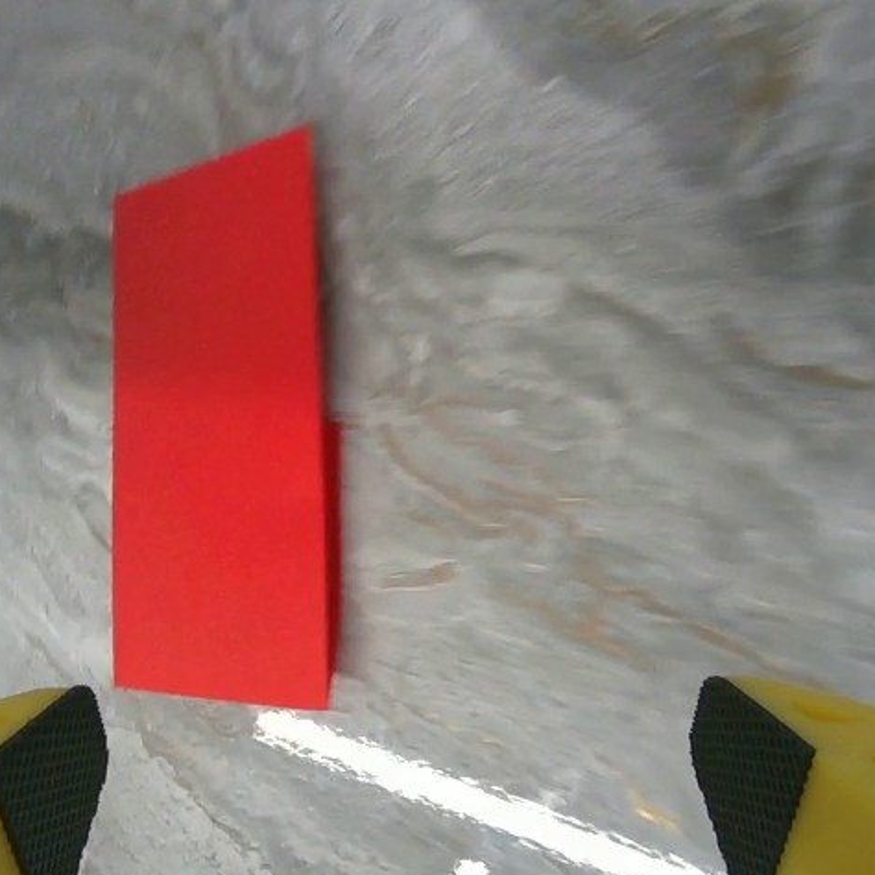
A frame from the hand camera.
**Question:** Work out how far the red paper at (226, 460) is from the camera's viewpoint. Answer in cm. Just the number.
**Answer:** 24.8

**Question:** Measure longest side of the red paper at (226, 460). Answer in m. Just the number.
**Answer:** 0.189

